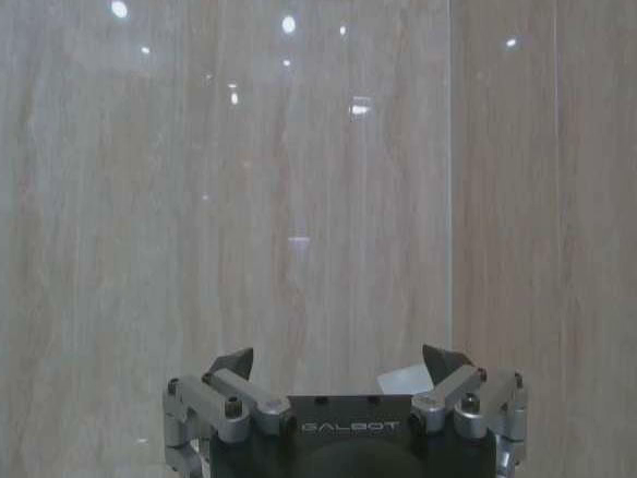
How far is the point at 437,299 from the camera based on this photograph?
0.588m

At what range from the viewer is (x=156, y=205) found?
1.877 ft

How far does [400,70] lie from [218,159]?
13.29 inches

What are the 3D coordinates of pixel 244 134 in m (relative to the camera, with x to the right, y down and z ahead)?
(-0.122, -0.130, 0.594)

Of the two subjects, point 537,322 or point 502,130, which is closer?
point 537,322

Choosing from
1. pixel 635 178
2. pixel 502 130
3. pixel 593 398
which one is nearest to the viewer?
pixel 635 178

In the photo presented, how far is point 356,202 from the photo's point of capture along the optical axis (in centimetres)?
59.8

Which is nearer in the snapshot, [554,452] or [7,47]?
[554,452]

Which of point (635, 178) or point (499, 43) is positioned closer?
point (635, 178)

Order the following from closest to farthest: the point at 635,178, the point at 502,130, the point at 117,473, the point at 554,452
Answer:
the point at 635,178
the point at 554,452
the point at 502,130
the point at 117,473

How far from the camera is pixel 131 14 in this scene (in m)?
0.591

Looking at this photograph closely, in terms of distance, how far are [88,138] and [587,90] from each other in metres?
0.672

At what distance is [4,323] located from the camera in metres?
0.532

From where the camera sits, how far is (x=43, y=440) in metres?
0.520

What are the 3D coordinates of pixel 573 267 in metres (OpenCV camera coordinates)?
(0.261, 0.022, 0.352)

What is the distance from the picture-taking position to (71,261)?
552 millimetres

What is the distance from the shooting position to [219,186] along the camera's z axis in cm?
58.4

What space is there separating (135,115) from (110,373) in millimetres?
309

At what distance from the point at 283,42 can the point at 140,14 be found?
9.31 inches

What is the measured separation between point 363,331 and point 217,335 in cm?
23.6

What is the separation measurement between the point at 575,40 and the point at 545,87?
0.047m

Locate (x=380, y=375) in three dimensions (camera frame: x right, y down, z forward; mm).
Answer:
(101, 168, 569)

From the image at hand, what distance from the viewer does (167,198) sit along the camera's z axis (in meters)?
0.575
